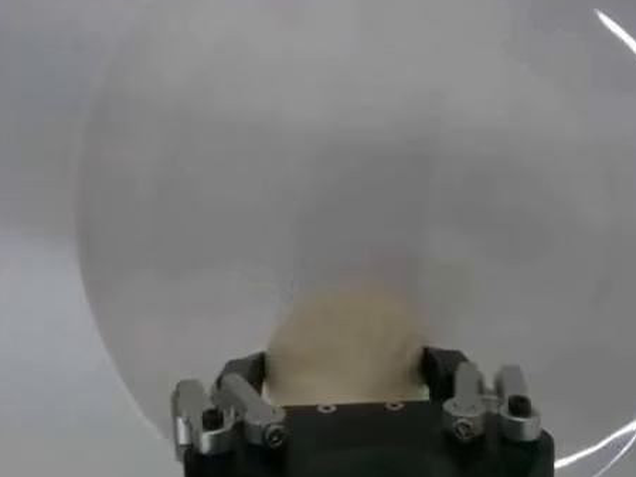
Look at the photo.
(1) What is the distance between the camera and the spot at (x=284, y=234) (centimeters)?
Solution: 23.9cm
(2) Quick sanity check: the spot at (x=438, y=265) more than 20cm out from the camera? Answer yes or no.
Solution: yes
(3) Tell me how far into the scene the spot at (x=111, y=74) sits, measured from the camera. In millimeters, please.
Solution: 237mm
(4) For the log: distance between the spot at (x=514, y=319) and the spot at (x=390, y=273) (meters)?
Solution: 0.069m
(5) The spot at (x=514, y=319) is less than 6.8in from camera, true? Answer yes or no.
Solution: no
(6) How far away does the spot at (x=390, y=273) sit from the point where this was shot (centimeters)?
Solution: 24.0cm
